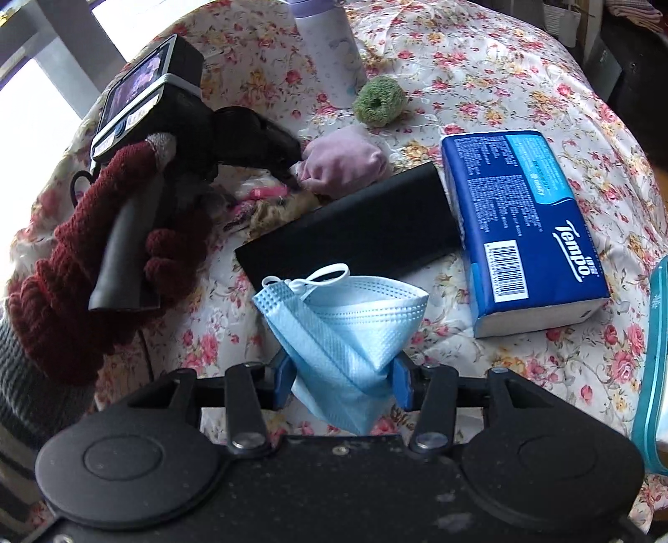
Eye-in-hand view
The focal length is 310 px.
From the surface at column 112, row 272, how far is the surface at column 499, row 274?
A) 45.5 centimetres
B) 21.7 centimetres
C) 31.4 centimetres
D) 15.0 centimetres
B

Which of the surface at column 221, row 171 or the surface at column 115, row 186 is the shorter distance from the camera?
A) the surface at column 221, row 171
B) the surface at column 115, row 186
B

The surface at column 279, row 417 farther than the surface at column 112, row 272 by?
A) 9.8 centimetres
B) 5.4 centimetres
A

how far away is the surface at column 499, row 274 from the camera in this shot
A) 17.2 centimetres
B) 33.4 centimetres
A

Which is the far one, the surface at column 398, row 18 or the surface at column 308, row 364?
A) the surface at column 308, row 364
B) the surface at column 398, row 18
B

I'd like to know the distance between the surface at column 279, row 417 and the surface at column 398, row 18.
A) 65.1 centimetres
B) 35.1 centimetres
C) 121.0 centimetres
A

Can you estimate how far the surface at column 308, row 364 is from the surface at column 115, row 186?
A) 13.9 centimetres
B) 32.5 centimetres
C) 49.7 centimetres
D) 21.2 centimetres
A

